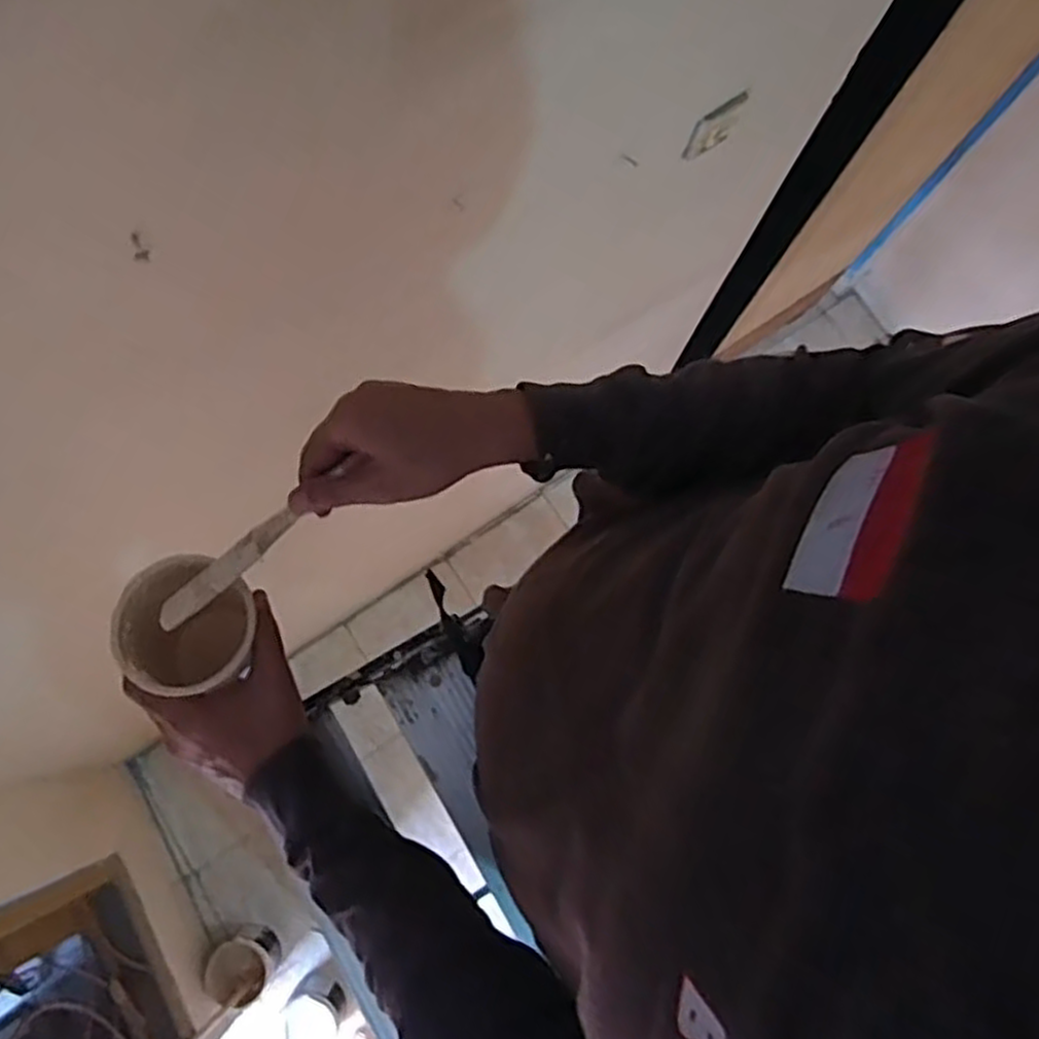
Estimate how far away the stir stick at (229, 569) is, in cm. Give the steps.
Edges: (160, 626), (299, 512)
Actual size: about 11.0 cm
Size in pixels = sqrt((299 - 160)^2 + (626 - 512)^2) = 180 px
Focal length: about 780 px
Distance from the camera = focal length * actual size / size in pixels = 780 * 11.0 / 180 = 47.7 cm
